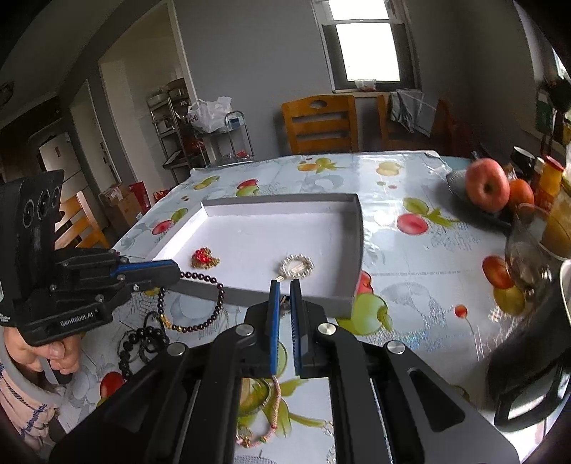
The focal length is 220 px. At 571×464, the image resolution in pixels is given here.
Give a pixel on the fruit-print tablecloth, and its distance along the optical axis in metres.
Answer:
(410, 250), 0.254 metres

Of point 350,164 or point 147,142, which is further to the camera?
point 147,142

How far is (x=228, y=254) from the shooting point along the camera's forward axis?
1.059 feet

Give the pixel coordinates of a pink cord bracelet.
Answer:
[273, 410]

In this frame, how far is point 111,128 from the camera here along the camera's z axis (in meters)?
1.635

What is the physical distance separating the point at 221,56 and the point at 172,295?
4.876 feet

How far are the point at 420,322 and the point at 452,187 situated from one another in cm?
27.5

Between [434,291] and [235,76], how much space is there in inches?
59.10

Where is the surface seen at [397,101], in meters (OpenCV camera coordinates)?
(0.568, -0.656, 0.837)

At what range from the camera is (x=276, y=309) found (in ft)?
0.302

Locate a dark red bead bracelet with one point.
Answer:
(200, 303)

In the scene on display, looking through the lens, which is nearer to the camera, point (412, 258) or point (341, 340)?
point (341, 340)

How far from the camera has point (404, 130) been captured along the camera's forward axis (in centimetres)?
91.5

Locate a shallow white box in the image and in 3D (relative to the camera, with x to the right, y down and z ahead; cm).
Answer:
(352, 250), at (9.0, 2.1, 27.5)

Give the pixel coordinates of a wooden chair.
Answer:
(321,125)

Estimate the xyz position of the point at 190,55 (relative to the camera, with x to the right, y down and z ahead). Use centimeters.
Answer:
(-64.3, -125.4, 105.3)

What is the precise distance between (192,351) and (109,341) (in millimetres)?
284

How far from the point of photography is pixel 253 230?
36.0 centimetres

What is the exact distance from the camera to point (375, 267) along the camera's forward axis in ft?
0.811

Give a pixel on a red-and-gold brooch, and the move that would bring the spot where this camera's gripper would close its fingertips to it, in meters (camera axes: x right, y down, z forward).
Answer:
(204, 258), offset (-0.114, -0.002, 0.175)

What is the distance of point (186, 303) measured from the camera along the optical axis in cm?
26.0

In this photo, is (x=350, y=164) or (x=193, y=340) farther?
(x=350, y=164)

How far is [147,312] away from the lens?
0.837 feet
